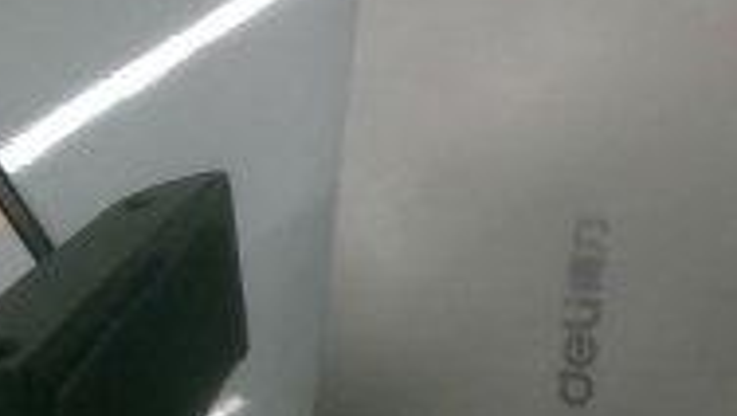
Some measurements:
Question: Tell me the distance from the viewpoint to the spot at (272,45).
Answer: That's 12.8 centimeters.

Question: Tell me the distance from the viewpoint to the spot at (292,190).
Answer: That's 12.9 centimeters.

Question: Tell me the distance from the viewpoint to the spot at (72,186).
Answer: That's 12.9 centimeters.

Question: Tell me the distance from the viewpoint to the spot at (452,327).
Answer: That's 9.6 centimeters.

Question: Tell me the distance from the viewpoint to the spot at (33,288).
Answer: That's 7.5 centimeters.

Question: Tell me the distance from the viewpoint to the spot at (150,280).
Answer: That's 8.1 centimeters.

